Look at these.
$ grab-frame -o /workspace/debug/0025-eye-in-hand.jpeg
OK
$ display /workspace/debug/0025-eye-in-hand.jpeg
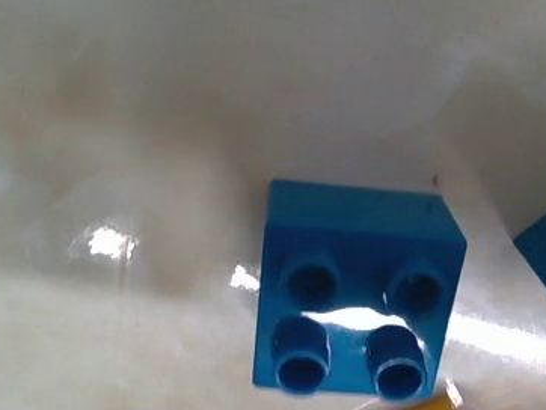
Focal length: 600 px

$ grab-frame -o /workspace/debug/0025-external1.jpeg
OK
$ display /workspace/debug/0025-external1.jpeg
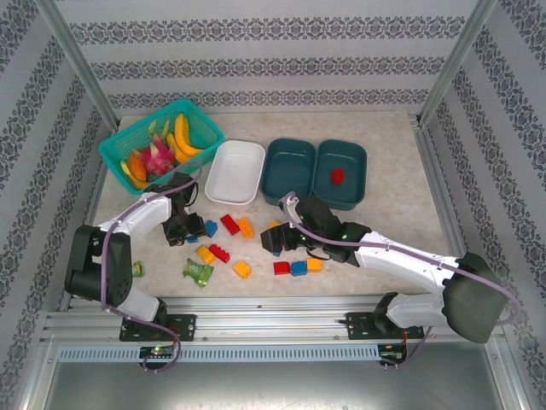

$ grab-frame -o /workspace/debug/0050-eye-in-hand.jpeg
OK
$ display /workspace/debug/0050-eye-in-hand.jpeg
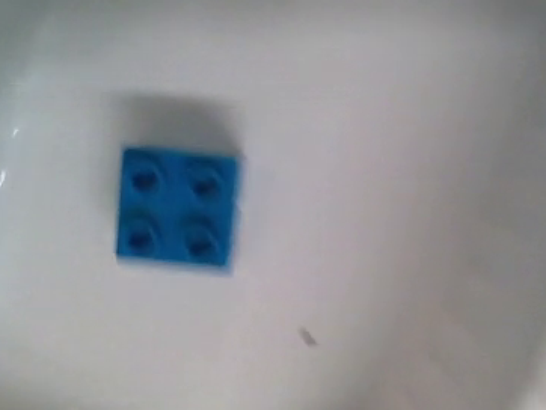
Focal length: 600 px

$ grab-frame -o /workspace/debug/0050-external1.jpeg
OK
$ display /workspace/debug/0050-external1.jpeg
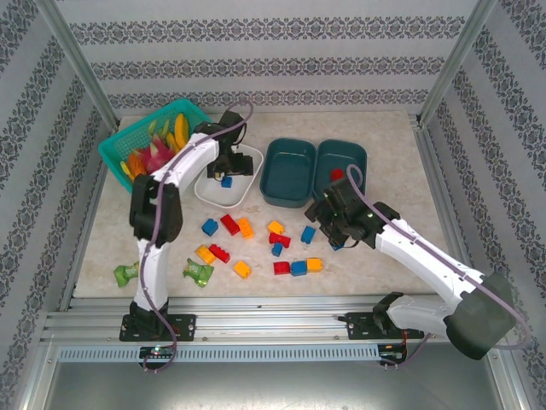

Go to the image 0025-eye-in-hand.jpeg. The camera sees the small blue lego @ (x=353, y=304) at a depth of 3.7 in.
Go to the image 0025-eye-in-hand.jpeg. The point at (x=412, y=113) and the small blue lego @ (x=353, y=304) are 1.4 in apart.
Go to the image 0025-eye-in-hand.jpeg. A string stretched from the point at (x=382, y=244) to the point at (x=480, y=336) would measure 1.7 in.
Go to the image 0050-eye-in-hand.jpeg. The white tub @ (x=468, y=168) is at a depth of 7.0 in.
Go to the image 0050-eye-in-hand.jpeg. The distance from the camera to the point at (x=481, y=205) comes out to 7.0 in.
